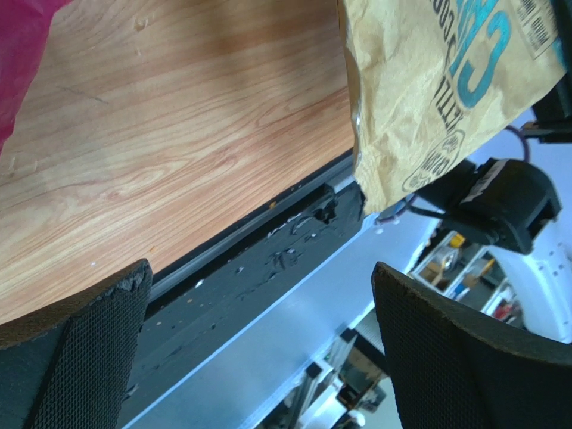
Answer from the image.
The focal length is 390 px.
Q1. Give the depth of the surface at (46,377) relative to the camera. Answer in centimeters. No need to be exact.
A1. approx. 7cm

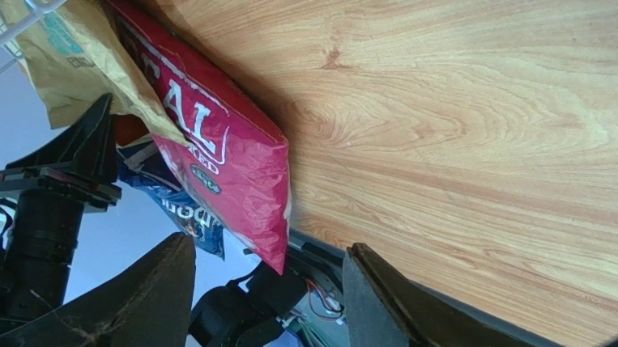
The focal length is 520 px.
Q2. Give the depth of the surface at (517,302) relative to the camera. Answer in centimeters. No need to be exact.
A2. approx. 30cm

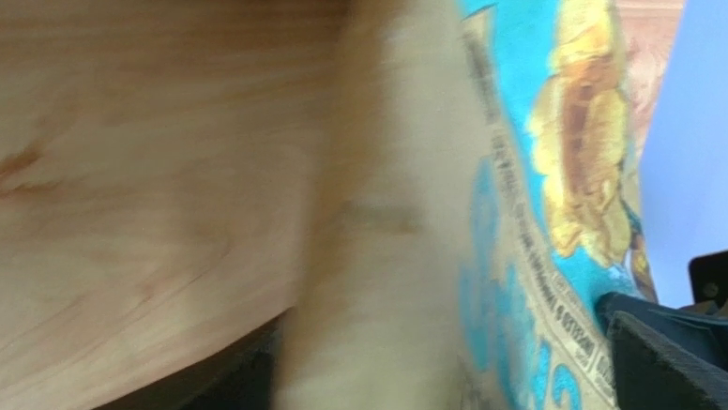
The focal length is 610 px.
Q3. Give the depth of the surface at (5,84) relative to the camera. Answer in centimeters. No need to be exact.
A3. approx. 15cm

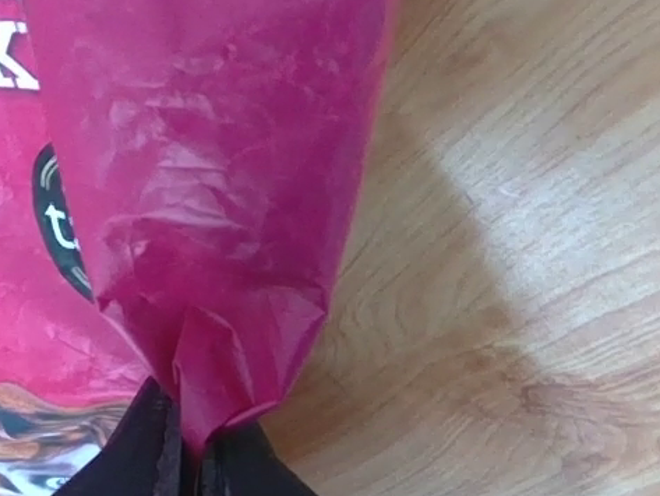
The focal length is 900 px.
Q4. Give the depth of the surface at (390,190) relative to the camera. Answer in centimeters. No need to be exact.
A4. approx. 18cm

